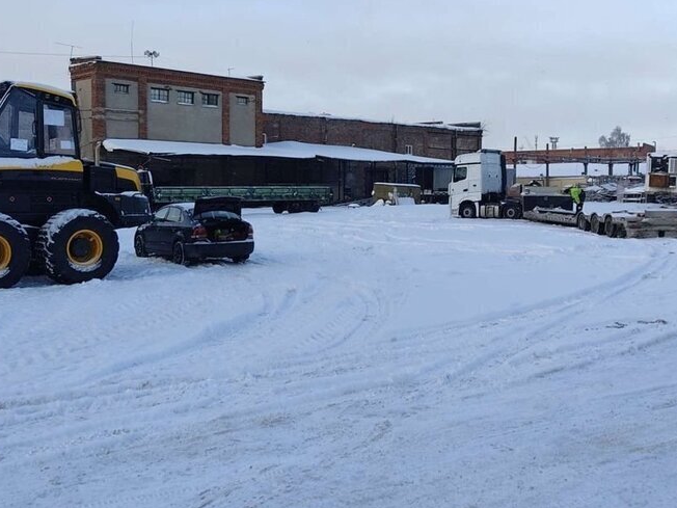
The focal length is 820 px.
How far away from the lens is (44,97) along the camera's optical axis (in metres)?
12.5

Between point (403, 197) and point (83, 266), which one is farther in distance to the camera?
point (403, 197)

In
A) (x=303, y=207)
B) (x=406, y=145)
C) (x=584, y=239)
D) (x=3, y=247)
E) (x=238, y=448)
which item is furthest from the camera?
(x=406, y=145)

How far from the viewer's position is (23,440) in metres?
5.43

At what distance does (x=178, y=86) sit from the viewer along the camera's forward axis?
42988mm

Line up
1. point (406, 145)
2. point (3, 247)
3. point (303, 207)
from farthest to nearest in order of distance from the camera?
point (406, 145) > point (303, 207) > point (3, 247)

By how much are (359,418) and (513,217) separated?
84.7 feet

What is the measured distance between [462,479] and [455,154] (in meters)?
59.0

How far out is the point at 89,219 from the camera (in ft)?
41.9

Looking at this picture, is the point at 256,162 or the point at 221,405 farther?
the point at 256,162

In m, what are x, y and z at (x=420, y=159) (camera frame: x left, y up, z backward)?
(-5.40, 6.26, -54.73)

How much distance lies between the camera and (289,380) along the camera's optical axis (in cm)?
706

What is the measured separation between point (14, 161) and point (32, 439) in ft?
26.1

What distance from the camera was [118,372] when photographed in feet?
23.9

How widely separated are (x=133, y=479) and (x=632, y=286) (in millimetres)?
9913

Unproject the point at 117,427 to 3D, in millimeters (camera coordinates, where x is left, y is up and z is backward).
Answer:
(1543, -1212, -5741)

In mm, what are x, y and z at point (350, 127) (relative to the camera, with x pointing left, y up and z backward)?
(-799, 8507, -55491)

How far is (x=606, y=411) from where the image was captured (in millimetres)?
6118

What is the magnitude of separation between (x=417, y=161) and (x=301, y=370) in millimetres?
47530

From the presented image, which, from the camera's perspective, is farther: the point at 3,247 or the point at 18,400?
the point at 3,247

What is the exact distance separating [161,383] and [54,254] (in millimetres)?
6215

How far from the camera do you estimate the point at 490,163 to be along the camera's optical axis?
31804 millimetres

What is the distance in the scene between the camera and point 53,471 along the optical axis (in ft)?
16.2
